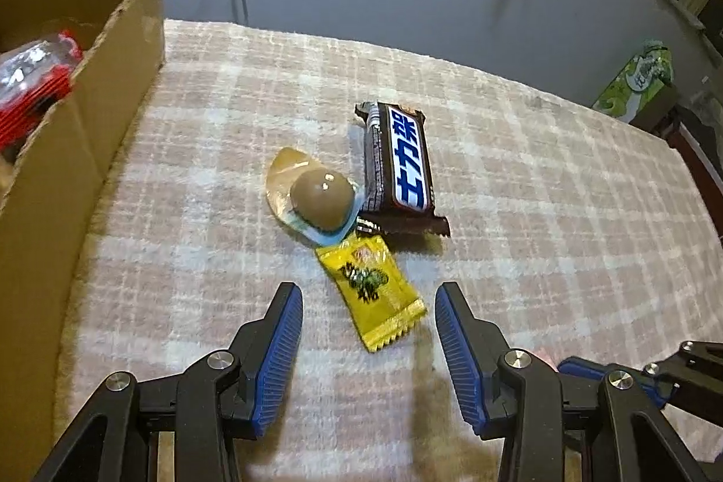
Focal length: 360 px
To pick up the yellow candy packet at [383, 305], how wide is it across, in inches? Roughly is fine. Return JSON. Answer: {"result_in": 1}
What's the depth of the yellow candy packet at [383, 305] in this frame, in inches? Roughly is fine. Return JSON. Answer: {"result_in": 5}
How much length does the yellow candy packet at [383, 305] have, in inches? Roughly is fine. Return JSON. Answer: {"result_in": 2}
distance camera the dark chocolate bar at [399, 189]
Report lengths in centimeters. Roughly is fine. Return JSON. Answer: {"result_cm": 15}
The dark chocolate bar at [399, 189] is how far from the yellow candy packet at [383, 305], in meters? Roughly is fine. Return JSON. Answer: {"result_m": 0.05}
